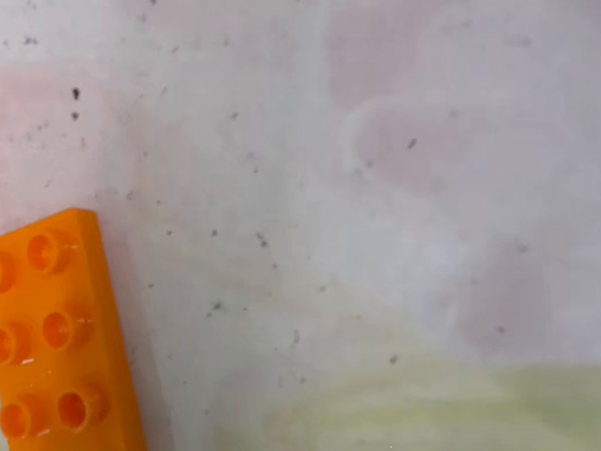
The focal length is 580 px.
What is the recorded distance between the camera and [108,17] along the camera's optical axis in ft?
0.430

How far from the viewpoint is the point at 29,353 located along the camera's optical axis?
11.9 centimetres

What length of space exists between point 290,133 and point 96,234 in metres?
0.045

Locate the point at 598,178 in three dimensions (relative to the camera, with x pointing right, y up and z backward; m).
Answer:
(0.042, 0.006, -0.111)

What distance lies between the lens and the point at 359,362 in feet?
0.380

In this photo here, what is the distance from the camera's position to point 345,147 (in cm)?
11.9

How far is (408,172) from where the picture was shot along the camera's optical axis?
117 millimetres

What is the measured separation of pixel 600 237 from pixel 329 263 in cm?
3.9

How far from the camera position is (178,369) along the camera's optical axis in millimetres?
123

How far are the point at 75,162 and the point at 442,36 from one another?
0.247 ft

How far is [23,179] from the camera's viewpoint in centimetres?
13.4

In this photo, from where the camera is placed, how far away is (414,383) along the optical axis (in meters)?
0.114

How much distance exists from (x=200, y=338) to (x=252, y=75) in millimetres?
51

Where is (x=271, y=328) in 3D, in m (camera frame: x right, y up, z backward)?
(-0.006, -0.019, -0.119)

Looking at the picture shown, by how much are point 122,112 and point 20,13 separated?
0.129 feet

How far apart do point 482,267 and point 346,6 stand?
0.050 m

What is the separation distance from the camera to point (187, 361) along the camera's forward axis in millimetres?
122

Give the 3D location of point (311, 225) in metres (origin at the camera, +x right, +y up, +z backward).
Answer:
(0.001, 0.000, -0.119)
